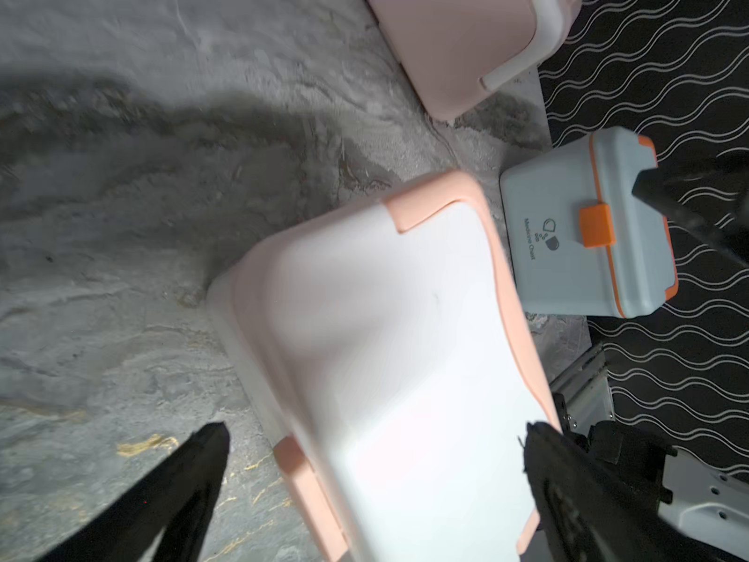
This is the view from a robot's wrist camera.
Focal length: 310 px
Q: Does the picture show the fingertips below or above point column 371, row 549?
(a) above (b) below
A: a
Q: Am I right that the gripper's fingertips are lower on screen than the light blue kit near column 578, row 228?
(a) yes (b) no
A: a
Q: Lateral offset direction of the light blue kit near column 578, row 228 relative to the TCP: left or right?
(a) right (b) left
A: a
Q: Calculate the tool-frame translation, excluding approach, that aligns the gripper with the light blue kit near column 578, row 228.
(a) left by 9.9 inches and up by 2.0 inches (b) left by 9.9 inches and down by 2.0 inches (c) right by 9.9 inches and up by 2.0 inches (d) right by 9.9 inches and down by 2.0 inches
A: d
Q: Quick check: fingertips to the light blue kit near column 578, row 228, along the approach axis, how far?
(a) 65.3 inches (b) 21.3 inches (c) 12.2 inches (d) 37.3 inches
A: c
